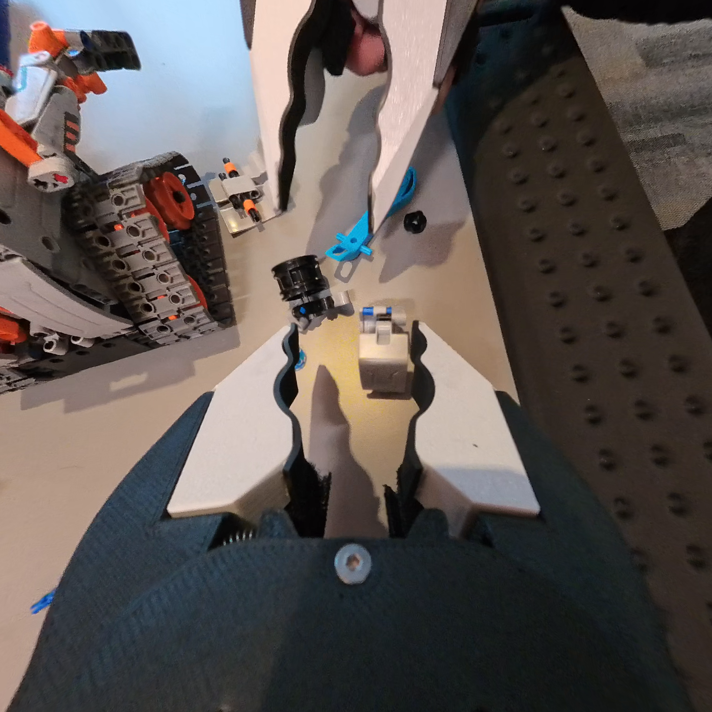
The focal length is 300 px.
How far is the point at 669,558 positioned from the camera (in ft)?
0.44

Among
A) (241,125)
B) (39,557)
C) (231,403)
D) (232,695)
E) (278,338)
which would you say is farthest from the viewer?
(241,125)

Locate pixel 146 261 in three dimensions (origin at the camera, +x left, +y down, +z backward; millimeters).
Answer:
(106, -48, -152)

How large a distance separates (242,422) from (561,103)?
284 millimetres

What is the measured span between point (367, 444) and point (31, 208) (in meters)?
0.19

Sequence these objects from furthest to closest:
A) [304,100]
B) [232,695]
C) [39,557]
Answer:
[39,557], [304,100], [232,695]

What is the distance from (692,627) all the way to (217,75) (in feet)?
1.56

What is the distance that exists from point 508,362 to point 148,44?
0.44 meters

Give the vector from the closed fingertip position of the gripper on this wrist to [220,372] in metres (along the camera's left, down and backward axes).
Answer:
(0.090, 0.026, -0.045)

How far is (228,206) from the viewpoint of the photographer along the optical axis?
230 mm

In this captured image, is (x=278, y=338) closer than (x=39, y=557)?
Yes

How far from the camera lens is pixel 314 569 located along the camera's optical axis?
0.05 m

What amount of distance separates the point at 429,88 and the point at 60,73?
16.5 centimetres

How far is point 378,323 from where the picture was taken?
14.9 cm

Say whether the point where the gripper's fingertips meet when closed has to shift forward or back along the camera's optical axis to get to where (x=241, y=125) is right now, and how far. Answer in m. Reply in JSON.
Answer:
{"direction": "forward", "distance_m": 0.100}

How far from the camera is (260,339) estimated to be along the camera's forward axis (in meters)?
0.20

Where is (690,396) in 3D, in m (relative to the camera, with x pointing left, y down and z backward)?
(-0.168, 0.020, -0.150)

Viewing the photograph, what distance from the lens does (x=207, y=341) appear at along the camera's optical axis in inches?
8.00

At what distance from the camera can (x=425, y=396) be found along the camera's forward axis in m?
0.10

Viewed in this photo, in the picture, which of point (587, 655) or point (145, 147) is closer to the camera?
point (587, 655)

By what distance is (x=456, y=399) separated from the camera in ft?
0.29

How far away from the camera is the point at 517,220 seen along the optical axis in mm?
187

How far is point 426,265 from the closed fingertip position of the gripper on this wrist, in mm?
84

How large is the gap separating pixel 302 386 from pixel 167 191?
152 millimetres

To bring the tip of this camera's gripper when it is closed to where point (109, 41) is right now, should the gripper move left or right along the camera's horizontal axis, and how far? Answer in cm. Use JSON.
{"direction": "left", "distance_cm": 13.0}

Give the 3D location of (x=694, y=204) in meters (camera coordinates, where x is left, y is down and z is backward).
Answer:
(-1.152, -0.517, -1.016)
